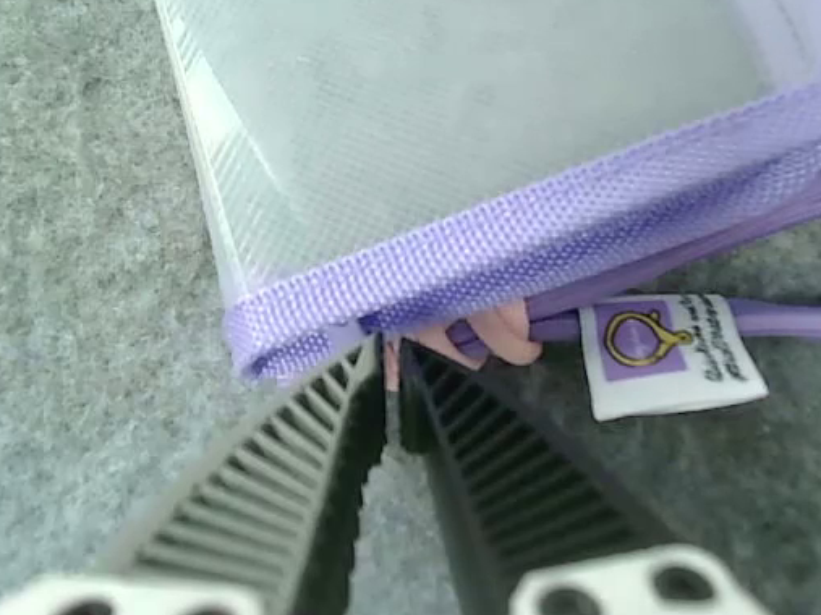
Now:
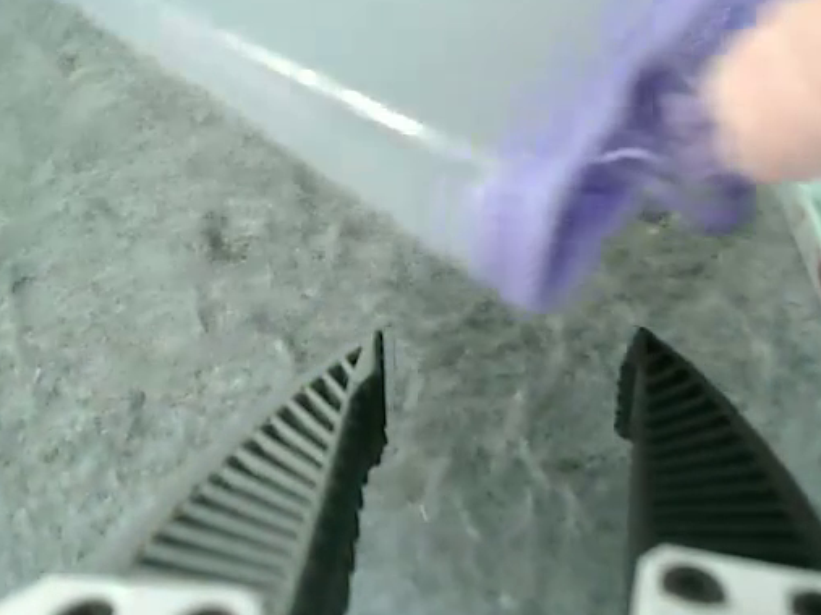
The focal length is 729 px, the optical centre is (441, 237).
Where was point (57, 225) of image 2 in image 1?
[140, 27]
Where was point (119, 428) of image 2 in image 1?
[186, 263]
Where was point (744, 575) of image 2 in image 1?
on the gripper
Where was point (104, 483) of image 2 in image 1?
[164, 318]
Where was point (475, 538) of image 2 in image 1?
hidden
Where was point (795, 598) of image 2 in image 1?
on the gripper
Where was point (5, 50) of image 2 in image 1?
out of view
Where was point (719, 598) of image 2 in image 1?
on the gripper
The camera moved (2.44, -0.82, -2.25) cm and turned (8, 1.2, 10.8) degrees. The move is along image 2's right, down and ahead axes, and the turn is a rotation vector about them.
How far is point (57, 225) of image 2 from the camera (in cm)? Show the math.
Match in image 1: (140, 27)
Lens distortion: small
Corrected for the turn = (140, 27) rotated by (-8, -1.2, -10.8) degrees = (105, 192)
Parallax in x = 105 - 57 = 48 px
Pixels from centre = 105 - 441 = -336 px
Depth = (focal length × move right - pixels from centre × move ahead) / parallax = (729 × 2.44 - (-336) × (-2.25)) / 48 = (1778.76 - 756) / 48 = 1022.76 / 48 = 21.3 cm
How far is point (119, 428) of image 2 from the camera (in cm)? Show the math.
Match in image 1: (186, 263)
Lens distortion: small
Corrected for the turn = (186, 263) rotated by (-8, -1.2, -10.8) degrees = (183, 417)
Parallax in x = 183 - 119 = 64 px
Pixels from centre = 183 - 441 = -258 px
Depth = (focal length × move right - pixels from centre × move ahead) / parallax = (729 × 2.44 - (-258) × (-2.25)) / 64 = (1778.76 - 580.5) / 64 = 1198.26 / 64 = 18.7 cm
